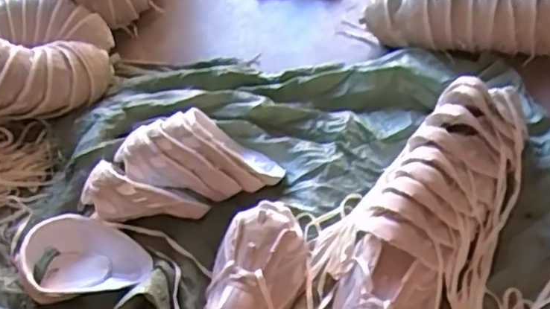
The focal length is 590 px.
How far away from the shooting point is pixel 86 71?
119.3 centimetres

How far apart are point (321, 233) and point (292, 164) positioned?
0.514 feet

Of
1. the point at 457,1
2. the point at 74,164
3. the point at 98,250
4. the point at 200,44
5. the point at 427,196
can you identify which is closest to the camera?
the point at 427,196

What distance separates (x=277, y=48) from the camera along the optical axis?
134.7 centimetres

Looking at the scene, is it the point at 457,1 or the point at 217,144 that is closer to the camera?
the point at 217,144

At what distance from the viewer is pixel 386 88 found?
3.815ft

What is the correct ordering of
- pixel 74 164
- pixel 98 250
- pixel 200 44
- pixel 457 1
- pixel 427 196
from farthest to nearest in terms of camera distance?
pixel 200 44
pixel 457 1
pixel 74 164
pixel 98 250
pixel 427 196

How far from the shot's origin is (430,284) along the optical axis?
88.3 centimetres

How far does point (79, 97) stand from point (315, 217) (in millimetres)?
586

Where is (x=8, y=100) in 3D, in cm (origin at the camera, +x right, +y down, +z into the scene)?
(-51.0, -10.4, 110.5)

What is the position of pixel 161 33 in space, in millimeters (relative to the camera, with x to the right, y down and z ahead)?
(-274, -291, 1396)

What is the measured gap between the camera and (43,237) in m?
1.00

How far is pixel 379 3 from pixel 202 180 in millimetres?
569

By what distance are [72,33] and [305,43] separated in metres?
0.52

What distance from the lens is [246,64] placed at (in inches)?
51.92

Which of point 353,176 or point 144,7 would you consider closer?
point 353,176

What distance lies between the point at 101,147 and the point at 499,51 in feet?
2.78

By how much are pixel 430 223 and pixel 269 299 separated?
0.27 metres

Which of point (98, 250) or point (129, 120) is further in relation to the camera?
point (129, 120)

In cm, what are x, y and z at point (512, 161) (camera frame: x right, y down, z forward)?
(39.7, 1.2, 99.3)

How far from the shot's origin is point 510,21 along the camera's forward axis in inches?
47.72

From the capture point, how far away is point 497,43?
1.25 meters

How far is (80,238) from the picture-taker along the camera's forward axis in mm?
1001
